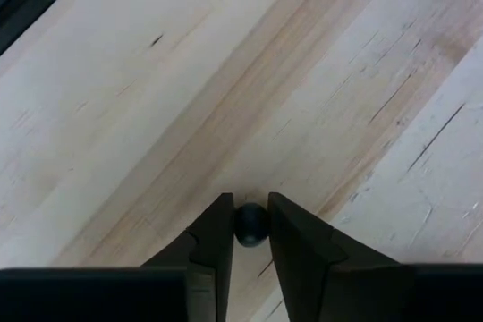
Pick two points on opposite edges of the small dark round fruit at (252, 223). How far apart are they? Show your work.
True size ≈ 1.5 cm
Edge pixels: (252, 203), (252, 246)
Size in the image = 246 − 203 = 43 px
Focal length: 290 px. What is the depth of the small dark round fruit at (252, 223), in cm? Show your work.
Depth = focal length × true size / size in the image = 290 × 1.5 / 43 = 10.1 cm
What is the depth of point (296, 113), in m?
0.111
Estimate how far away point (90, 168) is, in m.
0.107
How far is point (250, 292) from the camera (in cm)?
10.4
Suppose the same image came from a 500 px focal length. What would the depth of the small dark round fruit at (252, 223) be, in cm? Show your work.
Depth = focal length × true size / size in the image = 500 × 1.5 / 43 = 17.4 cm
